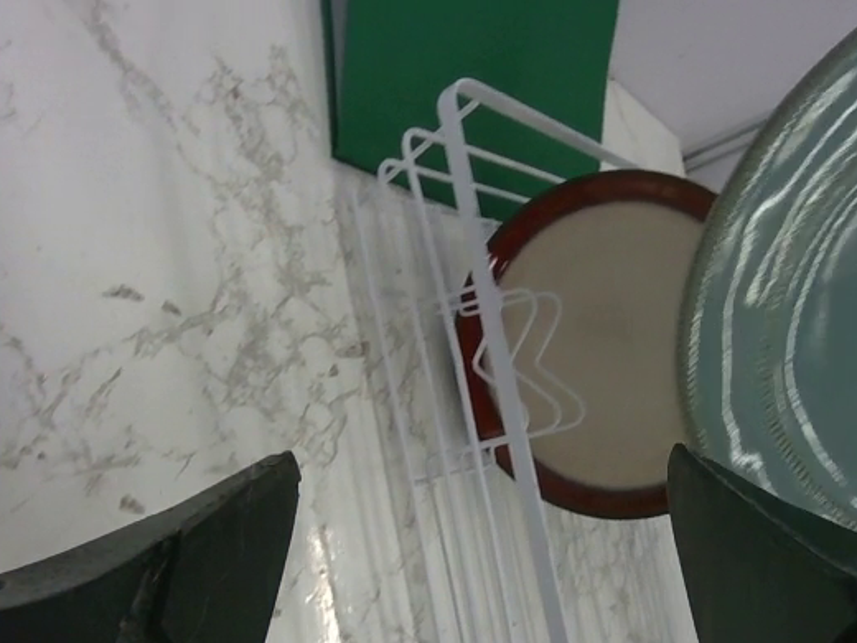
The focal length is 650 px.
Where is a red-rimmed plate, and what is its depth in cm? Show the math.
Position in the image: (605, 241)
Edges: (565, 506), (607, 172)
Size in the image = √((607 − 565)² + (506 − 172)²) = 337 px
Actual size ≈ 20.4 cm
Distance = focal length × actual size / size in the image = 650 × 20.4 / 337 = 39.3 cm
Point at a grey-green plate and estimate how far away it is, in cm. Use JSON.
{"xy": [844, 315], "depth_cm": 19.9}
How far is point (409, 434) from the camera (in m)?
0.39
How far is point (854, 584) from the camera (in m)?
0.07
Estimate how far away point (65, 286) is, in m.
0.26
